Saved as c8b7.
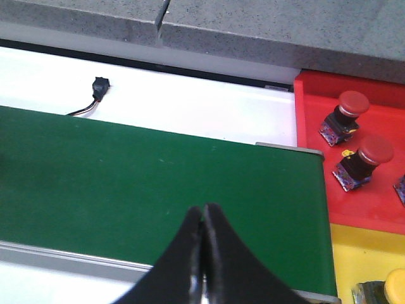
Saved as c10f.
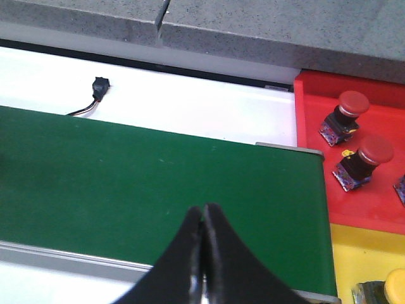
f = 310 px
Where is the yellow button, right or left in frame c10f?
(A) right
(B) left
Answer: (A) right
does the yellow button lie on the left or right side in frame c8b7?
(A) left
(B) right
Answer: (B) right
